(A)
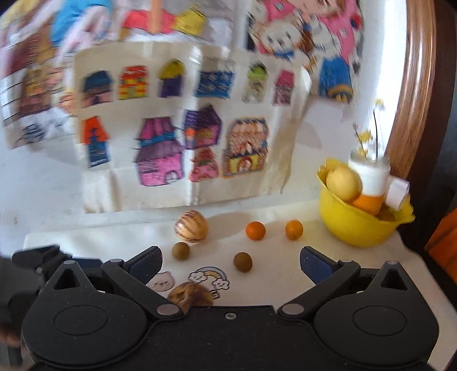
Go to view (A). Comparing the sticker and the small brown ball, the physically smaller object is the small brown ball.
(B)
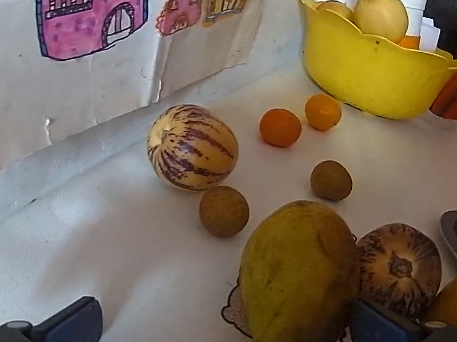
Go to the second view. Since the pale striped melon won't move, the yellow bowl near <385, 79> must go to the left in the image to meet it.
